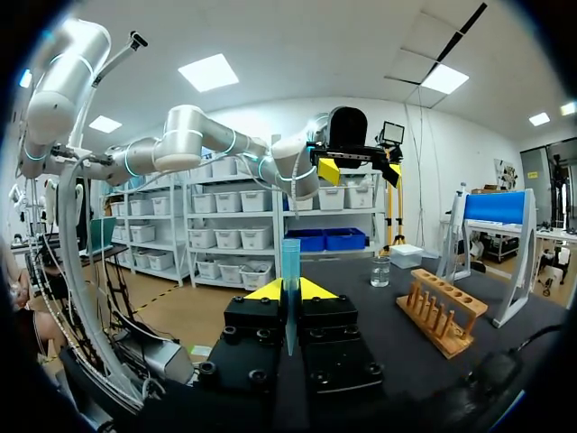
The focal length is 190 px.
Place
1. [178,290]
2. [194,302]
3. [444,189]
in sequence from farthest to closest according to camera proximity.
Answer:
[444,189]
[178,290]
[194,302]

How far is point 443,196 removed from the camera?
2.292 m

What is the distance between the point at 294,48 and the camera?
57.03 inches

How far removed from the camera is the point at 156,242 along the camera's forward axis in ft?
7.852

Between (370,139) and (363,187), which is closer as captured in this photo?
(363,187)

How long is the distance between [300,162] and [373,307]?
40.0cm

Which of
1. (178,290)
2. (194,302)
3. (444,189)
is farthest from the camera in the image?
(444,189)

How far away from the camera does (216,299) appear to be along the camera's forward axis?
6.018 ft

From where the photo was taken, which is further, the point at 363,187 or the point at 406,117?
the point at 406,117

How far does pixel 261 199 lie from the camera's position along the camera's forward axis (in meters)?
2.047

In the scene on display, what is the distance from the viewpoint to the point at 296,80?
2065mm

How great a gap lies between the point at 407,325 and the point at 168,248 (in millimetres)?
2684

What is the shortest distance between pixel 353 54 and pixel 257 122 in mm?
1651

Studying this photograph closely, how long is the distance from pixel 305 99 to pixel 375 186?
1607 mm

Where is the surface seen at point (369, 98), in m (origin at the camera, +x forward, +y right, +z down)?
(2.383, 1.181, -1.717)

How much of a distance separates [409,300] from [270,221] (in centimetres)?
226.5

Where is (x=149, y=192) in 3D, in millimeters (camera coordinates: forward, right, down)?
(2591, -2466, -311)

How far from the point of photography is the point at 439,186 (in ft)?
7.534

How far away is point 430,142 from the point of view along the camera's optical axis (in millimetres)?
2298

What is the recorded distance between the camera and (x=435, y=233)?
7.578 feet

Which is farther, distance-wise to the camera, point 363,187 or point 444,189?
point 444,189

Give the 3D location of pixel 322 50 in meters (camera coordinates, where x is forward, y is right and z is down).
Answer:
(1.461, 0.318, -1.699)

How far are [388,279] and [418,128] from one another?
290.3 cm
